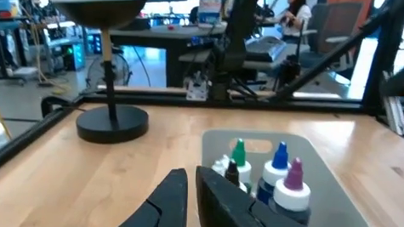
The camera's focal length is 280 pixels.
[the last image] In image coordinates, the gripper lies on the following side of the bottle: left.
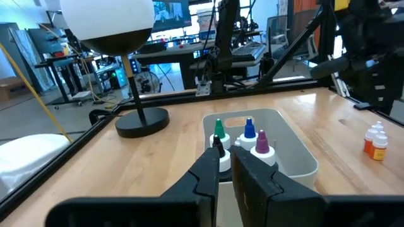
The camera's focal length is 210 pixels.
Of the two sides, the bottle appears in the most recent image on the right.
